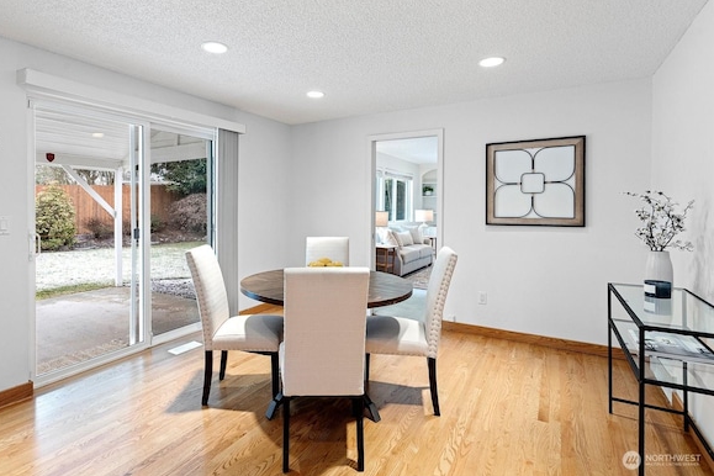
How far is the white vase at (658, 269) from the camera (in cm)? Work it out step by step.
Opposite edges: (658, 250), (658, 281)
Physical span ≈ 16.6 cm
Span in the image = 281 - 250 = 31 px
Focal length ≈ 400 px
Depth = focal length × physical span / span in the image = 400 × 16.6 / 31 = 214.2 cm
